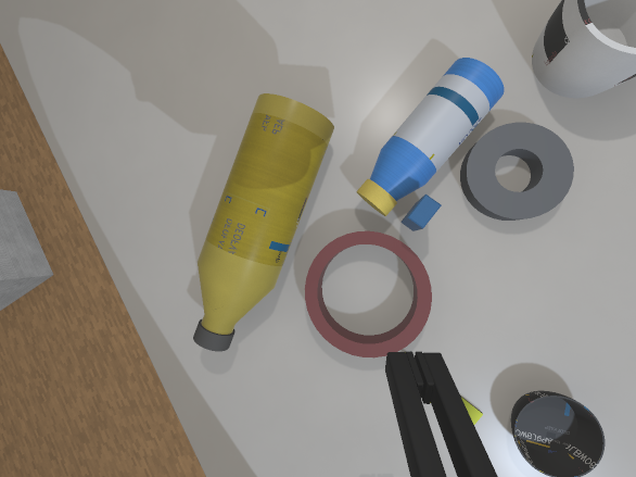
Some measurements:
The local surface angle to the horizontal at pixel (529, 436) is 1°.
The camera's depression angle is 81°.
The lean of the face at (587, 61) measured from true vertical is 2°.
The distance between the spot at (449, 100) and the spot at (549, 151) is 0.084 m.
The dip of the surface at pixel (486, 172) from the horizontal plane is 0°.
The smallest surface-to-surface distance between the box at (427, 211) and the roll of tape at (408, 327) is 0.014 m.
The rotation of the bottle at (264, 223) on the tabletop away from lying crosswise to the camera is 69°.
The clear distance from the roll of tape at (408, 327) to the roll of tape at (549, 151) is 0.060 m.
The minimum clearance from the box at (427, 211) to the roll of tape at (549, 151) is 0.032 m.
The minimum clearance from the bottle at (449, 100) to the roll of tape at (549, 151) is 0.008 m.
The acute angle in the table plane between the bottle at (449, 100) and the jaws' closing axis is 50°.
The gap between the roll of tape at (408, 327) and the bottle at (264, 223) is 0.021 m.
